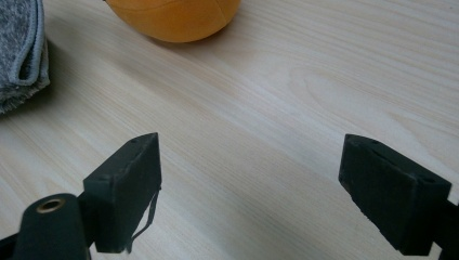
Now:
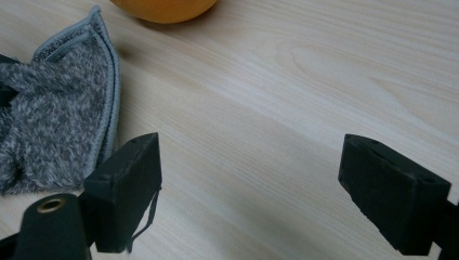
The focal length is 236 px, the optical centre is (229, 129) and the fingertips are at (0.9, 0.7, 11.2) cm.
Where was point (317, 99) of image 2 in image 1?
[331, 133]
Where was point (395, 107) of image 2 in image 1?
[415, 147]
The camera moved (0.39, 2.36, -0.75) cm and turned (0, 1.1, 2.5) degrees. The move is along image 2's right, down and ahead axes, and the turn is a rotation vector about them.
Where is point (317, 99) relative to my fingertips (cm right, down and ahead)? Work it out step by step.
Same point in image 1: (331, 133)
Lens distortion: small
Without the rotation = (331, 133) rotated by (0, -1.1, -2.5) degrees = (326, 129)
Shift in y = 129 − 99 = 30 px
Pixels from centre = 129 − 129 = 0 px
Depth = (focal length × move down − pixels from centre × move ahead) ÷ shift = (236 × 2.36 − 0 × (-0.75)) ÷ 30 = (556.96 − 0) ÷ 30 = 556.96 ÷ 30 = 18.6 cm
Right of the camera = (x − centre x) × depth ÷ focal length = (317 − 229) × 18.6 ÷ 236 = 6.9 cm
Down from the camera = (y − centre y) × depth ÷ focal length = (99 − 129) × 18.6 ÷ 236 = -2.4 cm
From the fingertips = (right, down, depth) − fingertips = (6.9, -2.4, 18.6) − (0.9, 0.7, 11.2) = (6.0, -3.1, 7.4) cm
Between the fingers? no
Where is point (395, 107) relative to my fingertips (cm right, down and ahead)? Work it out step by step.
Same point in image 1: (415, 147)
Lens distortion: small
Without the rotation = (415, 147) rotated by (0, -1.1, -2.5) degrees = (408, 139)
Shift in y = 139 − 107 = 32 px
Pixels from centre = 139 − 129 = 10 px
Depth = (focal length × move down − pixels from centre × move ahead) ÷ shift = (236 × 2.36 − 10 × (-0.75)) ÷ 32 = (556.96 − (-7.5)) ÷ 32 = 564.46 ÷ 32 = 17.6 cm
Right of the camera ≈ 12.6 cm
Down from the camera ≈ -1.7 cm
From the fingertips = (right, down, depth) − fingertips = (12.6, -1.7, 17.6) − (0.9, 0.7, 11.2) = (11.7, -2.4, 6.4) cm
Between the fingers? no
